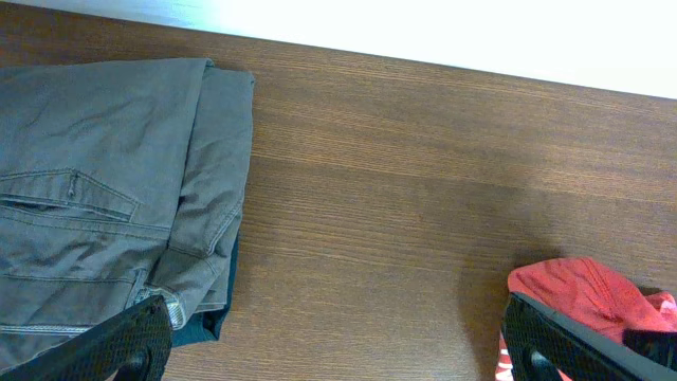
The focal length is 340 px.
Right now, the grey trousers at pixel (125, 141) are 286 millimetres from the gripper tips.
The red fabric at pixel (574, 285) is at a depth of 340 millimetres.
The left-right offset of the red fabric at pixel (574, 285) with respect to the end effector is 235 millimetres to the right.
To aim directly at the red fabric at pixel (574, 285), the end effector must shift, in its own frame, down.
